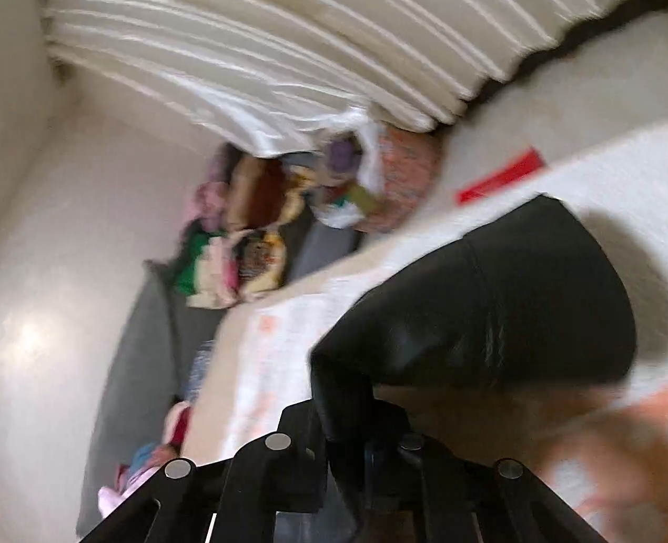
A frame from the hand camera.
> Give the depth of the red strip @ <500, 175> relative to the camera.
roughly 0.90m
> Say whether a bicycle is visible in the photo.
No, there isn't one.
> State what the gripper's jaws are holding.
A piece of black, floppy material is held between the gripper's jaws.
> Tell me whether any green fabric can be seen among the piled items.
Yes, there is some.
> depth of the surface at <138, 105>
roughly 1.91m
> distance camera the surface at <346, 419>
roughly 0.08m
